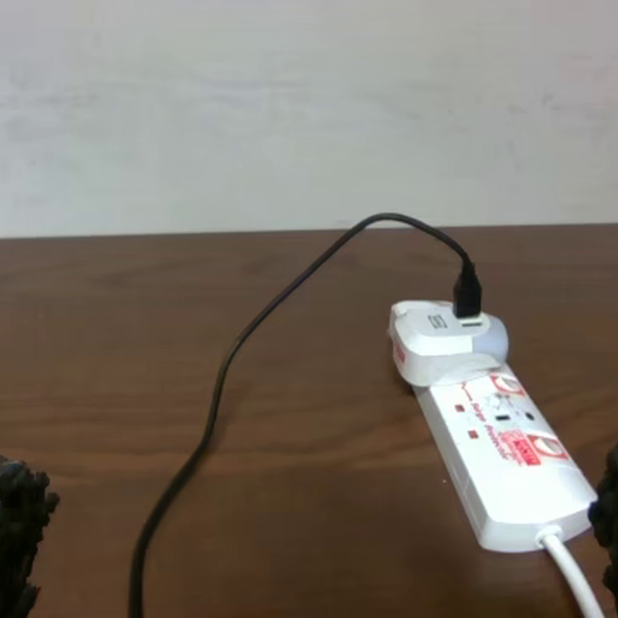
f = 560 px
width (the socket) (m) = 0.06
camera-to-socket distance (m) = 0.31
